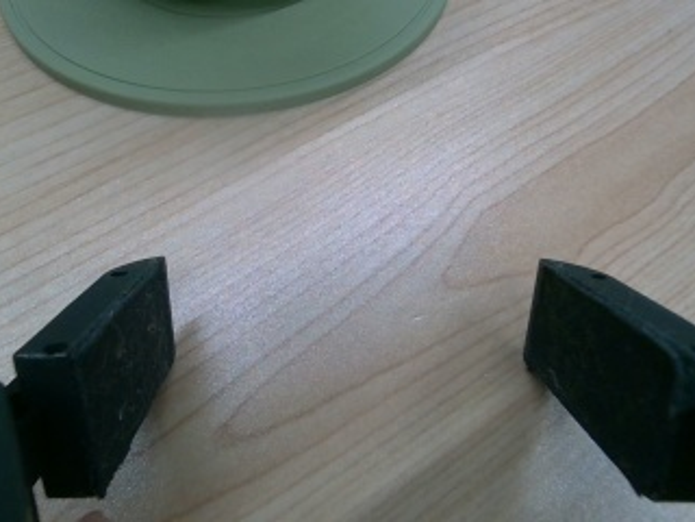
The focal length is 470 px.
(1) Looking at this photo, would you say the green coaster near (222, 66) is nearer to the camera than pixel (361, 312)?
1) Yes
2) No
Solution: 2) No
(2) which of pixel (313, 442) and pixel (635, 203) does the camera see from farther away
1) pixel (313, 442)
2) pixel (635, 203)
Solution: 2) pixel (635, 203)
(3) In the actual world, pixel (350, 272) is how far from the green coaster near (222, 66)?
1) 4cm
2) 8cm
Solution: 2) 8cm
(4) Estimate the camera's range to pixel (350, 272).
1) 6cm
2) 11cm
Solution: 2) 11cm
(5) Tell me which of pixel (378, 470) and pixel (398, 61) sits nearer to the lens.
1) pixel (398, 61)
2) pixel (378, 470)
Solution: 2) pixel (378, 470)
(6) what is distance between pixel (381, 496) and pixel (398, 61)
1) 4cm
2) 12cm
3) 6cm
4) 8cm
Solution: 2) 12cm
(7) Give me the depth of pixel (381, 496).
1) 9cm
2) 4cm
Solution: 1) 9cm
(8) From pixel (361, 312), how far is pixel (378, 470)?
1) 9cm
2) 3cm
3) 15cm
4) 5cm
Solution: 2) 3cm
